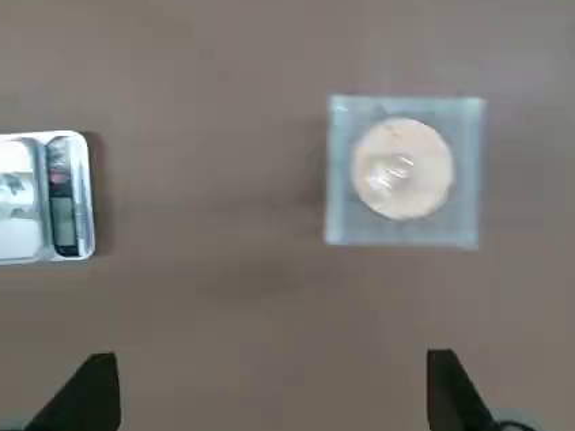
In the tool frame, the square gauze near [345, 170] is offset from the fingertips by 4.1 centimetres right, 2.1 centimetres up and 29.7 centimetres forward.
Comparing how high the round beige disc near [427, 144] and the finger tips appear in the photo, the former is higher.
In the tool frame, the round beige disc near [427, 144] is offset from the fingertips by 10.7 centimetres right, 4.3 centimetres up and 28.5 centimetres forward.
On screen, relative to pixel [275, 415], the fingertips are higher.
